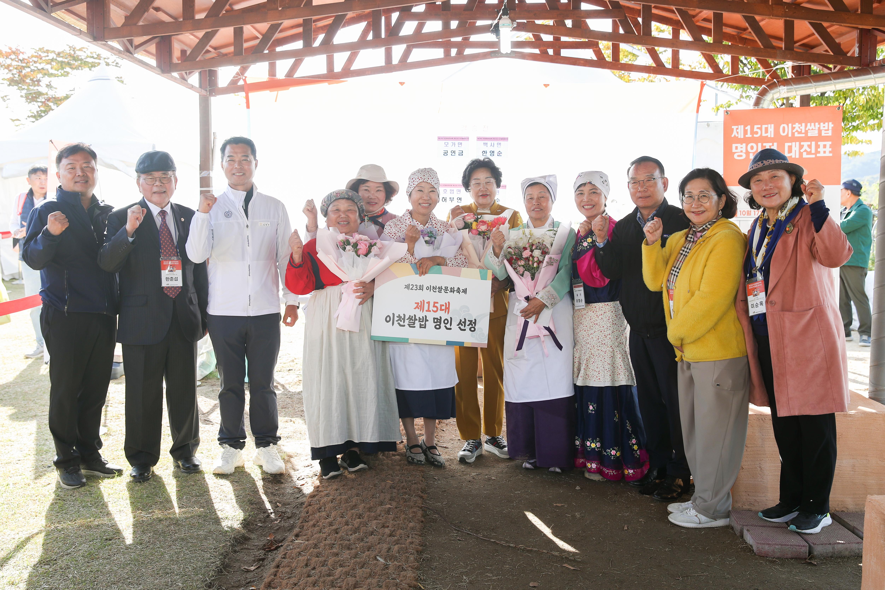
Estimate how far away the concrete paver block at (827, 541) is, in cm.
275.4
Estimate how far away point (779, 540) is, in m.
2.771
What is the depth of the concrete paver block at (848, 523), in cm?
301.6
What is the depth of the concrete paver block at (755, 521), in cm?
301.8
